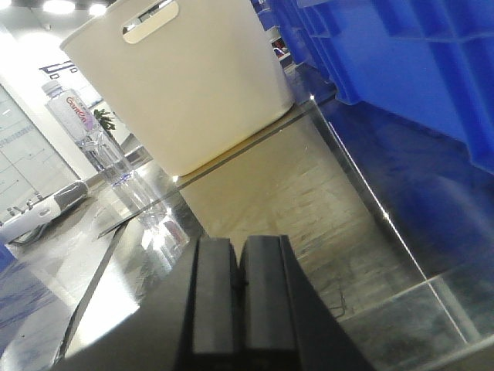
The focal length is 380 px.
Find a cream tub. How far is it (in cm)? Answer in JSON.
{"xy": [193, 85], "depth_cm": 49.9}
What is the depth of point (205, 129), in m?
0.53
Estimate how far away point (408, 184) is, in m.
0.26
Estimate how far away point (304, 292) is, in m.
0.09
